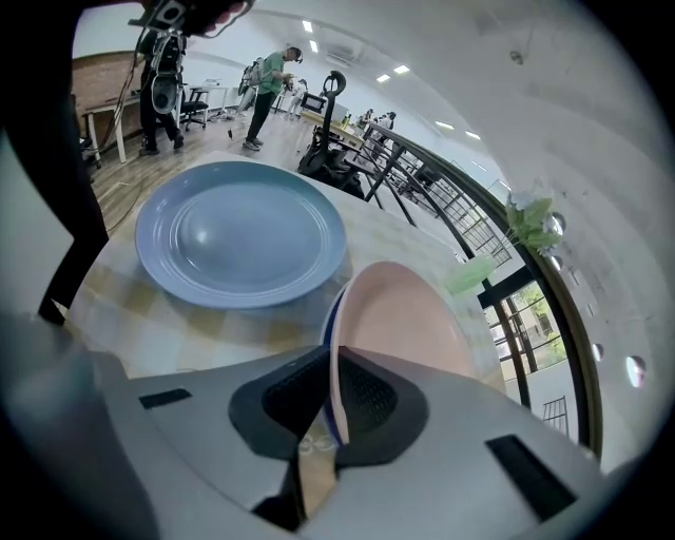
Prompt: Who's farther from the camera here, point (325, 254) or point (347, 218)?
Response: point (347, 218)

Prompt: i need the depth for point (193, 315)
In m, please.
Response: 0.11 metres

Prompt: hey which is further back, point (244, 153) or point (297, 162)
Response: point (297, 162)

